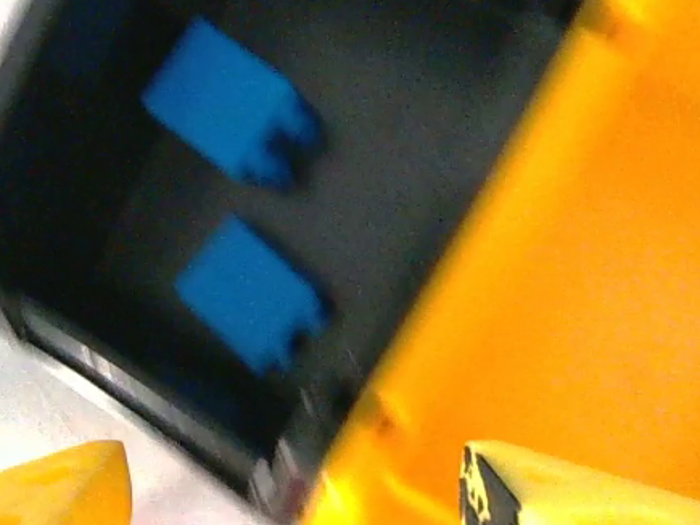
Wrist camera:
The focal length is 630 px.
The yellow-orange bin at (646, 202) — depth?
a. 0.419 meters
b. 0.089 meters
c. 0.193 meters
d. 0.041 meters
c
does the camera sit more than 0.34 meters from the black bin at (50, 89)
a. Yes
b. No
b
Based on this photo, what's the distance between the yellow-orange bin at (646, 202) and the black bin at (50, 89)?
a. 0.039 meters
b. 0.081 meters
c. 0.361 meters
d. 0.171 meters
d
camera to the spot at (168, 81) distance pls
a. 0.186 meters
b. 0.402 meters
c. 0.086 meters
a
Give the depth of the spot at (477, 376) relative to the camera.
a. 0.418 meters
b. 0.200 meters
b
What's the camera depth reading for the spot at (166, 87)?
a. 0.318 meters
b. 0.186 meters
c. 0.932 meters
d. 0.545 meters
b
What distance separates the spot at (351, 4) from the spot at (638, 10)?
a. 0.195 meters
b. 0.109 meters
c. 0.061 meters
b
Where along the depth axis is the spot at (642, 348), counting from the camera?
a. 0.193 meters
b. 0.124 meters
a
